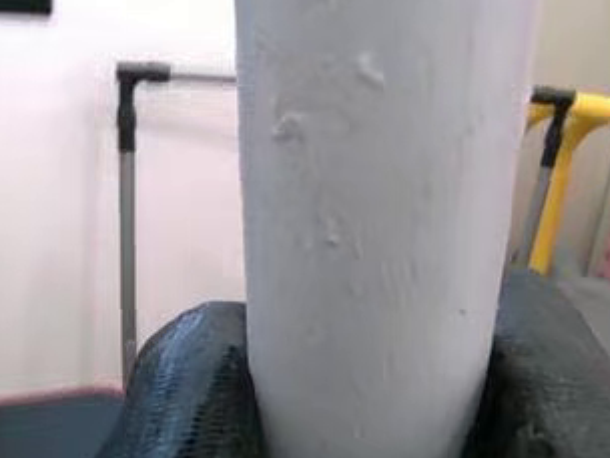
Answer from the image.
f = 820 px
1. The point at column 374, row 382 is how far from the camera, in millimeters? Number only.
66
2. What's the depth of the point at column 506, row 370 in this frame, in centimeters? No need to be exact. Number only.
7
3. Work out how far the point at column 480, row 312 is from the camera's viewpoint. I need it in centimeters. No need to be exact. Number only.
7
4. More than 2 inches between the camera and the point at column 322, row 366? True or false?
true
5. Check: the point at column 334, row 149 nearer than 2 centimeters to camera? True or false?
false
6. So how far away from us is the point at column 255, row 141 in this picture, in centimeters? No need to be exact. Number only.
6
